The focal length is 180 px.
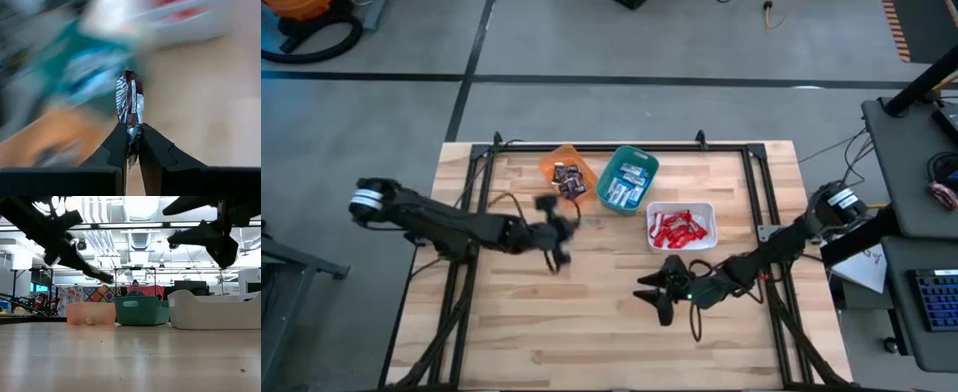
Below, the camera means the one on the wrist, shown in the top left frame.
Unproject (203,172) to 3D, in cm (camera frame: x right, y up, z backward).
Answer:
(1.4, -1.5, -3.6)

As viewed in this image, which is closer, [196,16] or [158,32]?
[196,16]

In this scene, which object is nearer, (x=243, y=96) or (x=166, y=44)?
(x=243, y=96)

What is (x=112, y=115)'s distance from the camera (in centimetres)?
28.7

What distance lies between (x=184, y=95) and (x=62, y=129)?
198mm

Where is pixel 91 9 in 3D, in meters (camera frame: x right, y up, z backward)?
(-0.113, 0.255, -0.502)

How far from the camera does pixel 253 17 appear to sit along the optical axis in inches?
10.92

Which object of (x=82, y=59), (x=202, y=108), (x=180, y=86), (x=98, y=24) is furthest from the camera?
(x=98, y=24)

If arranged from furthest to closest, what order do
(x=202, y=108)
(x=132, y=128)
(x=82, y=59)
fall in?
(x=82, y=59), (x=202, y=108), (x=132, y=128)

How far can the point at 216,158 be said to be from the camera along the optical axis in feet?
0.667

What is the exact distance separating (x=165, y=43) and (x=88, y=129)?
0.628ft

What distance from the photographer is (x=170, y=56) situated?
0.987 feet

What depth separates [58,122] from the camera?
0.268 metres

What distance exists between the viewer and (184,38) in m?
0.280

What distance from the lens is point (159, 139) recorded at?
0.268 ft

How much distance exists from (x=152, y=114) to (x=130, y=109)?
0.531 ft

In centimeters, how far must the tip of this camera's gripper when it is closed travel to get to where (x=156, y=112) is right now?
15.5

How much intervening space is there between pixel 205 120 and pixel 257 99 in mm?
61

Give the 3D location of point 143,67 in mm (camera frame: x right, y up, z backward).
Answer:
(23, 53, -312)

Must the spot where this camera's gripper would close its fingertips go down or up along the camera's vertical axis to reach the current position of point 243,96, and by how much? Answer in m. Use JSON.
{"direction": "up", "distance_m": 0.022}

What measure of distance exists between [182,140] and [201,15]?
0.165 meters

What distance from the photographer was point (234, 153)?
0.199m

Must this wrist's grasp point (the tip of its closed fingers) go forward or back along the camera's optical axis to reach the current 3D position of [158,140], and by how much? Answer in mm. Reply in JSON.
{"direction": "back", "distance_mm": 29}

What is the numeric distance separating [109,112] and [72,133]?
0.262 feet

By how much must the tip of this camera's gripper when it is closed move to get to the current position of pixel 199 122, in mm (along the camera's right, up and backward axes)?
(86, -11, -120)

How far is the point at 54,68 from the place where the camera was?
0.366 metres

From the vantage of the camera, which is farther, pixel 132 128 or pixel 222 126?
pixel 222 126
